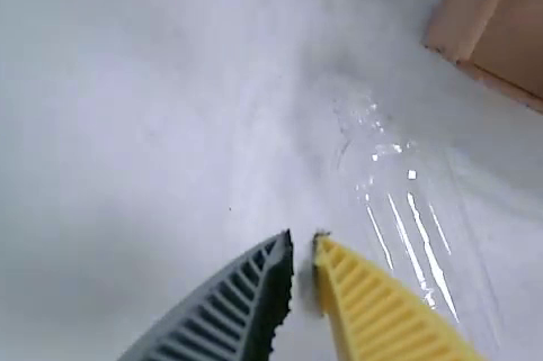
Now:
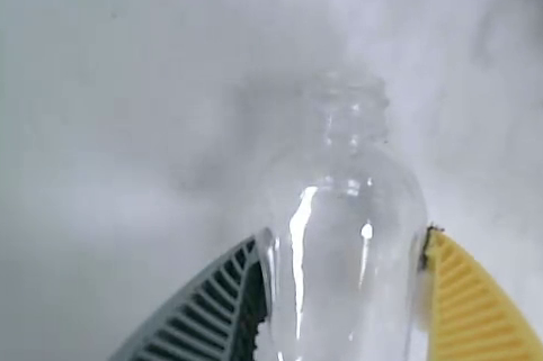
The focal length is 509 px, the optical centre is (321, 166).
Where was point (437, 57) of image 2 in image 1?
[313, 11]
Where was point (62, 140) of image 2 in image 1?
[82, 107]
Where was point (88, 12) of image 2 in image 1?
[84, 19]
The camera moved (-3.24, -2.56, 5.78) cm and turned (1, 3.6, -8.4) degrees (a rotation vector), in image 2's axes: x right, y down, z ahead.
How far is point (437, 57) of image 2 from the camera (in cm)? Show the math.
In image 1: (313, 11)
Lens distortion: small
Corrected for the turn = (313, 11) rotated by (-1, -3.6, 8.4) degrees = (303, 19)
Parallax in x = 303 - 437 = -134 px
Pixels from centre = 303 - 321 = -18 px
Depth = (focal length · move right - pixels from centre · move ahead) / parallax = (509 · (-3.24) - (-18) · 5.78) / (-134) = (-1649.16 - (-104.04)) / (-134) = -1545.12 / (-134) = 11.5 cm
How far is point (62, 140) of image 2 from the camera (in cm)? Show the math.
In image 1: (82, 107)
Lens distortion: small
Corrected for the turn = (82, 107) rotated by (-1, -3.6, 8.4) degrees = (54, 77)
Parallax in y = 77 - 140 = -63 px
Pixels from centre = 77 - 166 = -89 px
Depth = (focal length · move down - pixels from centre · move ahead) / parallax = (509 · (-2.56) - (-89) · 5.78) / (-63) = (-1303.04 - (-514.42)) / (-63) = -788.62 / (-63) = 12.5 cm
